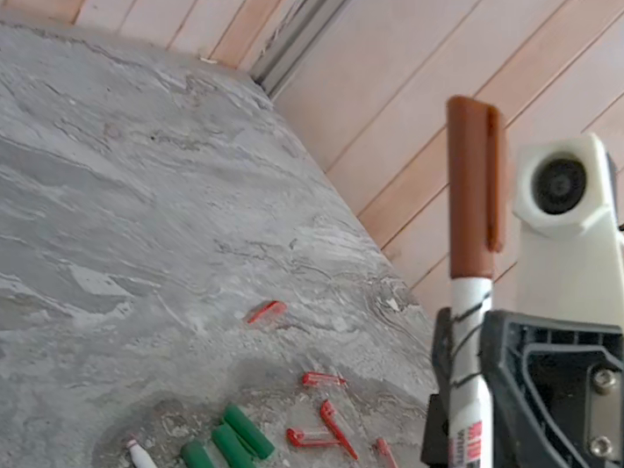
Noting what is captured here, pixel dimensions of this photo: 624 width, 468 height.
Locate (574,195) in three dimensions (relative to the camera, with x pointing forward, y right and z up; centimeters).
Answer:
(21.0, 9.7, 1.4)

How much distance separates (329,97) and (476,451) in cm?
69.4

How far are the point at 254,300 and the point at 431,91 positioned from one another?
38.3cm

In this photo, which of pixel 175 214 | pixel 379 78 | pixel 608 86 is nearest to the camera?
pixel 175 214

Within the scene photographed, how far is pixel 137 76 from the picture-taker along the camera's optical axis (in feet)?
2.019

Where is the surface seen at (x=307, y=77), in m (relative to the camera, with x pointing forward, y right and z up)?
(0.826, 0.005, 0.179)

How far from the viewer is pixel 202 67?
724 mm

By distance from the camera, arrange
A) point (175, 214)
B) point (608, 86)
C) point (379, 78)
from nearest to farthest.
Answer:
point (175, 214) → point (608, 86) → point (379, 78)

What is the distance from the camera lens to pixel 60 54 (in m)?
0.560

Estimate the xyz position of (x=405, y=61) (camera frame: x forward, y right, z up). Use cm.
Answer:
(76.7, 12.0, 19.2)

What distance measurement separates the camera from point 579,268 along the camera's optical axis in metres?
0.207

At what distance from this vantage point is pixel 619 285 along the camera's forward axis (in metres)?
0.200

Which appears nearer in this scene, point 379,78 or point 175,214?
point 175,214

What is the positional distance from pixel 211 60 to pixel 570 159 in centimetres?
62.5

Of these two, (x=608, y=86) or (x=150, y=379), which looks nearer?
(x=150, y=379)

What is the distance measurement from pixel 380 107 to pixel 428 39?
3.74 inches

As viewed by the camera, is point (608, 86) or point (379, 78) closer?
point (608, 86)

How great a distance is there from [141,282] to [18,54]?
19.1cm

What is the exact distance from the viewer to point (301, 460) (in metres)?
0.417

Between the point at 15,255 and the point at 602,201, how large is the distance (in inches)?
12.79

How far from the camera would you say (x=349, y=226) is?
72.8cm

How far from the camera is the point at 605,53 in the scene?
66.1 cm

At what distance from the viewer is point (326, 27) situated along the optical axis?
80.2 centimetres
